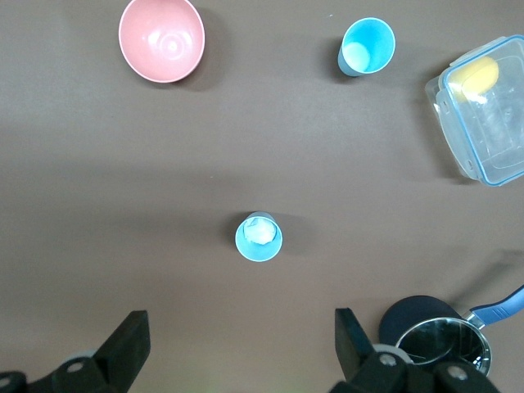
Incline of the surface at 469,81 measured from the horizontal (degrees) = 9
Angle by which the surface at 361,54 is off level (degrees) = 3
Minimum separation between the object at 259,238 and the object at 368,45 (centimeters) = 26.2
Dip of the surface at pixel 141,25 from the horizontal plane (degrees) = 46
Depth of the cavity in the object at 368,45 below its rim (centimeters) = 6.5
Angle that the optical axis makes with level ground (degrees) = 79
